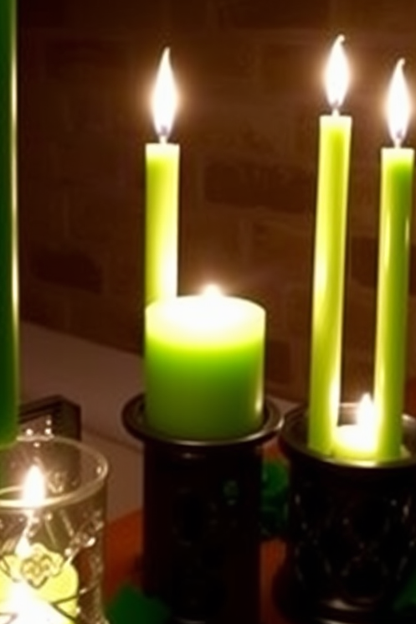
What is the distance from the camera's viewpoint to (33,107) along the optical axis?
1.84 metres

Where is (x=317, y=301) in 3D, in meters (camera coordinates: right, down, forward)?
(0.07, -0.01, 0.70)

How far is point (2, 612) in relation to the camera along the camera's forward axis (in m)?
0.50

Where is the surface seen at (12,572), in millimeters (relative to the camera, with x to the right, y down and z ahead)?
(-88, 117, 505)

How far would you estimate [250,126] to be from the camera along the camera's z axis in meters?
1.57

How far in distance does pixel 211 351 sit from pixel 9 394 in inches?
8.0

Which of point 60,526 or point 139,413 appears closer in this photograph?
point 60,526

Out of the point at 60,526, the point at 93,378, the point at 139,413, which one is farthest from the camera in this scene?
the point at 93,378

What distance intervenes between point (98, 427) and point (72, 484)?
86 cm

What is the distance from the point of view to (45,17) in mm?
1789

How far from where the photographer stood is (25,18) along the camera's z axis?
1814 millimetres

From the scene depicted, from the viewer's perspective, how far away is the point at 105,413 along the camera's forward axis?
1413 millimetres

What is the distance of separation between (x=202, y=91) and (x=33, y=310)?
1.75 feet

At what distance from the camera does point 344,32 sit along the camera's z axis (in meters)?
1.44

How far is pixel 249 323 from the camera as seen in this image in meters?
0.64

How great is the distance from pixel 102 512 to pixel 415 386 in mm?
707

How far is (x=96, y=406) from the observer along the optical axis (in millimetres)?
1437

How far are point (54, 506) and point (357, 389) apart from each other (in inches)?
41.8

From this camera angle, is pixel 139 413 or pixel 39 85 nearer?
pixel 139 413

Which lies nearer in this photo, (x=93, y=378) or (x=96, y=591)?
(x=96, y=591)

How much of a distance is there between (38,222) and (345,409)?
117 centimetres

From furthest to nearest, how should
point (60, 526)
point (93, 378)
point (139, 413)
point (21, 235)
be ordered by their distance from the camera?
point (21, 235) > point (93, 378) > point (139, 413) > point (60, 526)

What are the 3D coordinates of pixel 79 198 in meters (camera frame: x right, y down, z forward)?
(-0.21, -0.19, 1.80)
